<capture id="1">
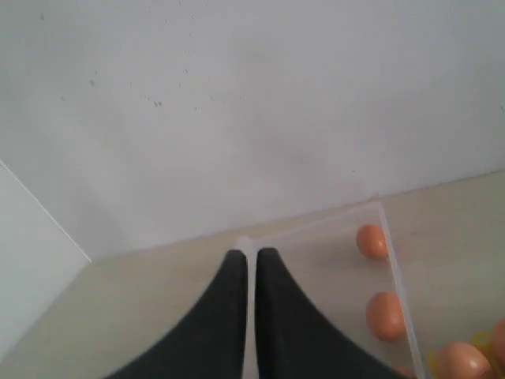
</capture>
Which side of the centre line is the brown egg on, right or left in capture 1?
right

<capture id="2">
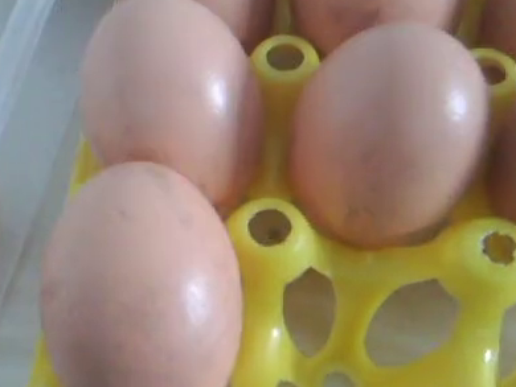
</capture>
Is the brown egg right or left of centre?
right

